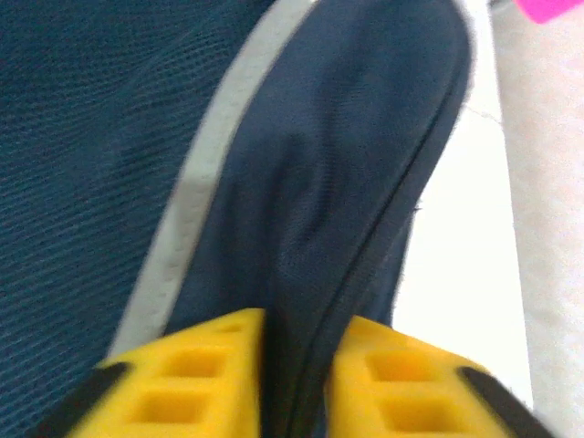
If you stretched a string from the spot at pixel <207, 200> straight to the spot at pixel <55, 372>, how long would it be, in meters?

0.061 m.

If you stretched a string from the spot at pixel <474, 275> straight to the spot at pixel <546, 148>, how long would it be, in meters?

0.221 m.

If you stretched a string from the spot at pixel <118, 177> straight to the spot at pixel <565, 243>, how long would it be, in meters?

0.539 m.

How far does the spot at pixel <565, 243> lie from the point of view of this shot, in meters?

0.457 m.

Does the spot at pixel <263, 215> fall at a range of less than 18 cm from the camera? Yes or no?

Yes.

